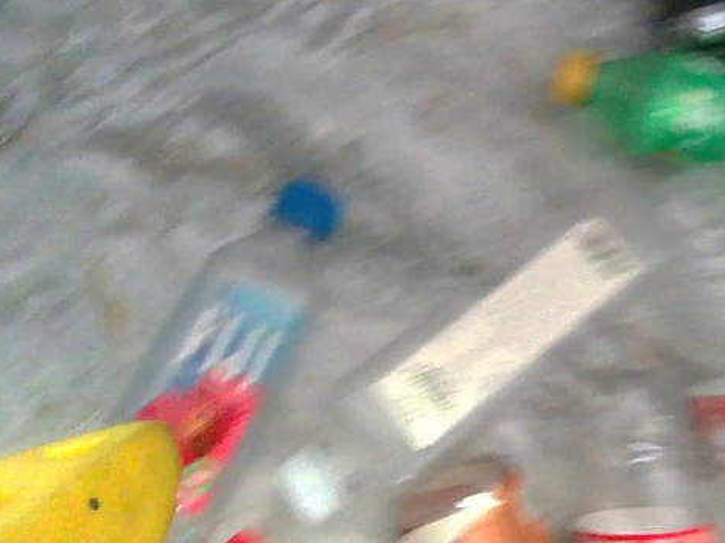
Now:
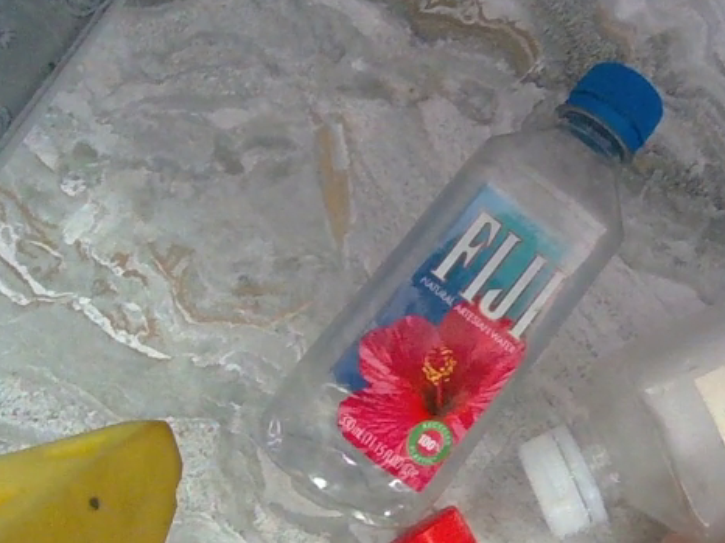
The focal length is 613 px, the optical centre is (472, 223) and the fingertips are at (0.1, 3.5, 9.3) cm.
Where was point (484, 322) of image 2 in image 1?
[227, 381]
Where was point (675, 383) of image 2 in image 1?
[374, 390]
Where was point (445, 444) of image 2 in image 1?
[211, 474]
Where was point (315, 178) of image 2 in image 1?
[92, 306]
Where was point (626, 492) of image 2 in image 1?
[358, 476]
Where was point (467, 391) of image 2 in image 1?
[220, 433]
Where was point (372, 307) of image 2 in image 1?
[142, 391]
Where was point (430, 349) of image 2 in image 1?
[188, 410]
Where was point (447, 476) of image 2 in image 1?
[223, 498]
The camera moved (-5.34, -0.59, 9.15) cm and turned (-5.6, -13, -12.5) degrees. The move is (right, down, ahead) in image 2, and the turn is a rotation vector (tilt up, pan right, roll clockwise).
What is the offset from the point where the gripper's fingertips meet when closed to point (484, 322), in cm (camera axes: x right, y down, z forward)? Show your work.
Match in image 1: (227, 381)
Lens distortion: small
Corrected for the turn = (227, 381) rotated by (5.6, 13, 12.5) degrees = (360, 273)
Shift in x = 360 - 484 = -124 px
Pixels from centre = 360 - 472 = -112 px
Depth = (focal length * move right - pixels from centre * move ahead) / shift = (613 * (-5.34) - (-112) * 9.15) / (-124) = (-3273.42 - (-1024.8)) / (-124) = -2248.62 / (-124) = 18.1 cm
Right of the camera = (x - centre x) * depth / focal length = (484 - 472) * 18.1 / 613 = 0.4 cm
Down from the camera = (y - centre y) * depth / focal length = (322 - 223) * 18.1 / 613 = 2.9 cm
Offset = (right, down, depth) - fingertips = (0.4, 2.9, 18.1) - (0.1, 3.5, 9.3) = (0.3, -0.6, 8.8) cm
Between the fingers? no
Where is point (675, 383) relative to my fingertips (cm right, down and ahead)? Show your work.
Match in image 1: (374, 390)
Lens distortion: small
Corrected for the turn = (374, 390) rotated by (5.6, 13, 12.5) degrees = (487, 316)
Shift in x = 487 - 675 = -188 px
Pixels from centre = 487 - 472 = 15 px
Depth = (focal length * move right - pixels from centre * move ahead) / shift = (613 * (-5.34) - 15 * 9.15) / (-188) = (-3273.42 - 137.25) / (-188) = -3410.67 / (-188) = 18.1 cm
Right of the camera = (x - centre x) * depth / focal length = (675 - 472) * 18.1 / 613 = 6.0 cm
Down from the camera = (y - centre y) * depth / focal length = (383 - 223) * 18.1 / 613 = 4.7 cm
Offset = (right, down, depth) - fingertips = (6.0, 4.7, 18.1) - (0.1, 3.5, 9.3) = (5.9, 1.2, 8.8) cm
Between the fingers? no
